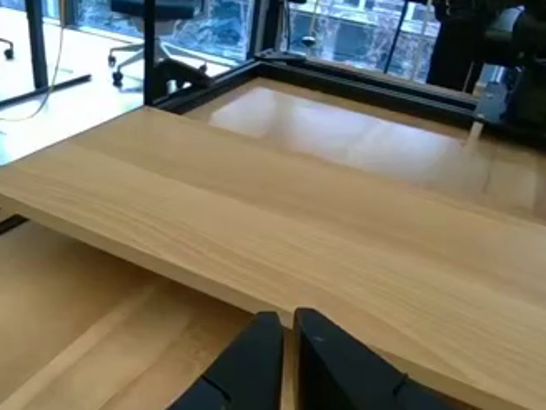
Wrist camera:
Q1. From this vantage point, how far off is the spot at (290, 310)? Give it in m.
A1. 0.287 metres

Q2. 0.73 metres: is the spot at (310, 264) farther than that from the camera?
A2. no

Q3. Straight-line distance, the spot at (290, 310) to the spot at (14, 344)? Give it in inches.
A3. 6.0 inches

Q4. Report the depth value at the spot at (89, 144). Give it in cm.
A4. 42.9 centimetres

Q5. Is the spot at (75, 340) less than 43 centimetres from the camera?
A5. yes

